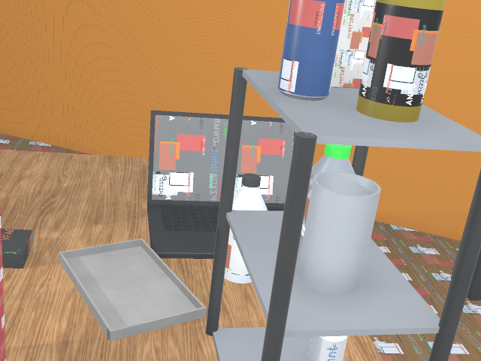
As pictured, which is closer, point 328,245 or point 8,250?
point 328,245

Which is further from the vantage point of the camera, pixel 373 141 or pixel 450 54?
pixel 450 54

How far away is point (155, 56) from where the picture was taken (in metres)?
3.10

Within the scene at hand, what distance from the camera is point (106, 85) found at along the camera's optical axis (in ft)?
10.67

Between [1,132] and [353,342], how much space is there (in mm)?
3236

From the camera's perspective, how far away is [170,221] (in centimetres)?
113.4

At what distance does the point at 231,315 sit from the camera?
884 millimetres

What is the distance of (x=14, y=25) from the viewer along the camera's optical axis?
3327 mm

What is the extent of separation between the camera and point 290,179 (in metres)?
0.47

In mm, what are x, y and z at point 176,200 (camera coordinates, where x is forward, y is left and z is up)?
(1214, 133, -41)

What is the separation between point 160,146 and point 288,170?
279 mm

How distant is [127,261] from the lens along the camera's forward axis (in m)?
0.99

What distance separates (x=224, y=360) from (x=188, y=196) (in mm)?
496

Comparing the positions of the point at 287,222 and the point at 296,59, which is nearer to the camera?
the point at 287,222

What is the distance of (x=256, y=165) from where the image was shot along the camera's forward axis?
1.24 metres

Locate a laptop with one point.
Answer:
(198,175)

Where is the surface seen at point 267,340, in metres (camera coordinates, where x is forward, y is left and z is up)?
(0.527, -0.024, -0.144)

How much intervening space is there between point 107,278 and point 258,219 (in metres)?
0.32
